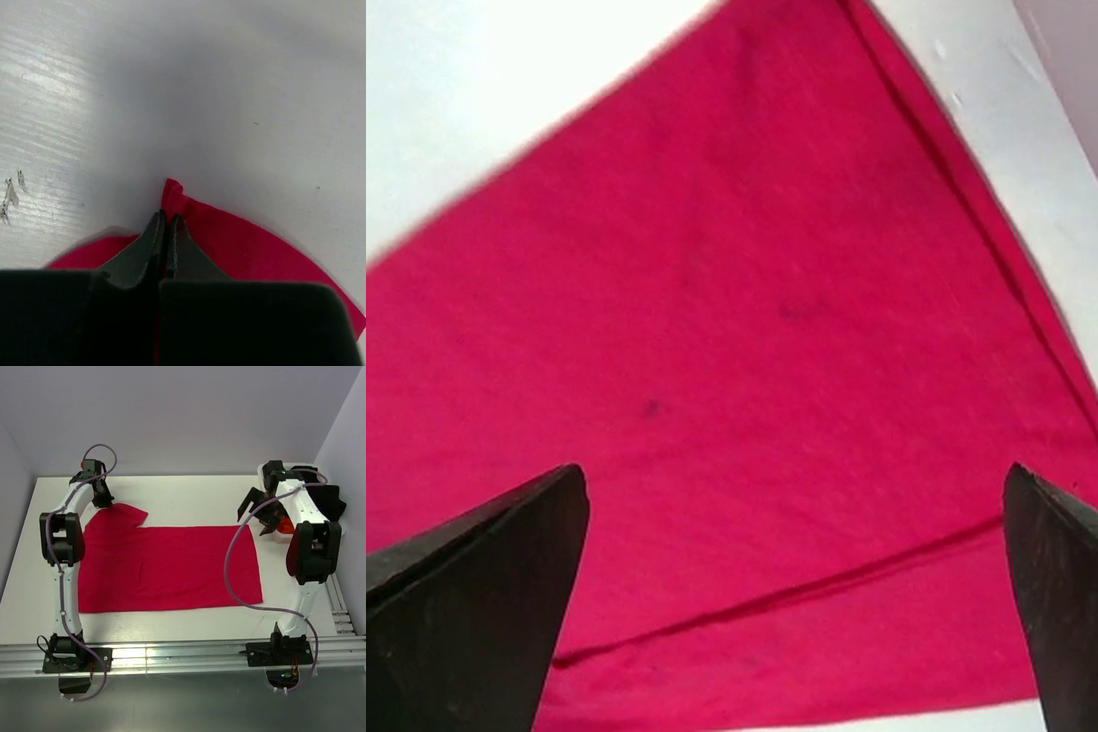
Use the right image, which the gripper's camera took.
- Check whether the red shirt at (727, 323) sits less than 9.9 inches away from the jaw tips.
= Yes.
